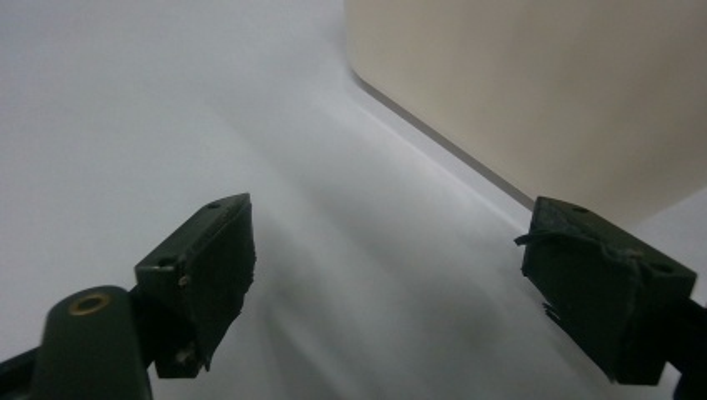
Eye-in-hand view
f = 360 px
Given the tray wall at (534,92) and point (184,230), return the one farther from the camera. Reply in plain English. It's the tray wall at (534,92).
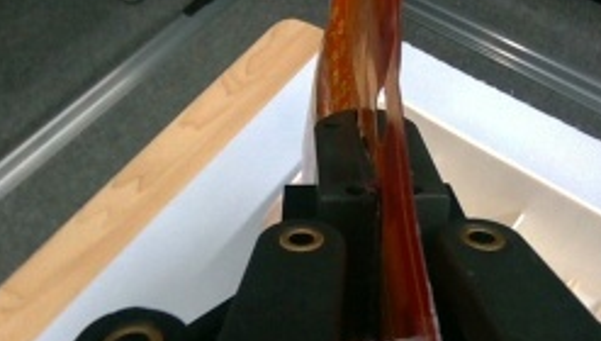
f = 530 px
Given point (451,57) and point (164,230), return the one farther from the camera. Reply in plain English. It's point (451,57).
